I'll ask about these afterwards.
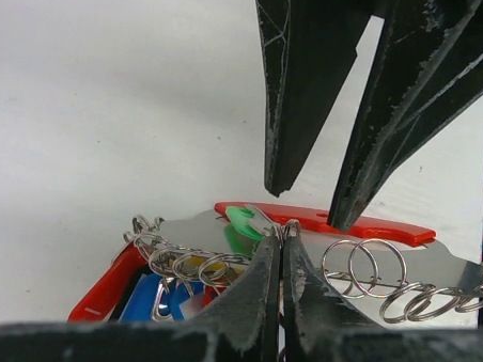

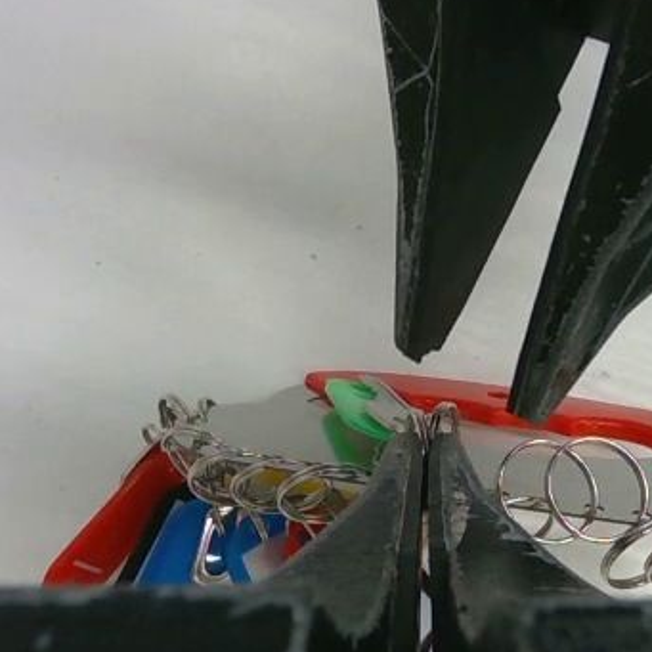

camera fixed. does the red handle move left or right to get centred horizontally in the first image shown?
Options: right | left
right
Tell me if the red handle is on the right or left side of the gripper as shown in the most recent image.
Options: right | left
left
